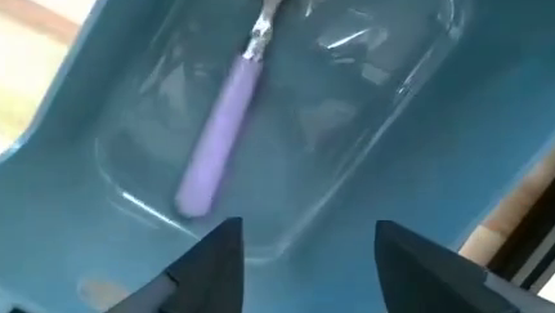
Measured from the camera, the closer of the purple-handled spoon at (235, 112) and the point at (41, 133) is the point at (41, 133).
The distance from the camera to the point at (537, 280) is 9.2 in.
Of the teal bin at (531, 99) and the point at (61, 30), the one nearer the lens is the teal bin at (531, 99).
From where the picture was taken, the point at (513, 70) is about 6.2 in away.
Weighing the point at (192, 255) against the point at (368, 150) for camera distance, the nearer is the point at (192, 255).
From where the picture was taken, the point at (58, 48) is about 7.8 in away.
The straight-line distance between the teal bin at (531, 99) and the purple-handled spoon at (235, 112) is 4.7 in.
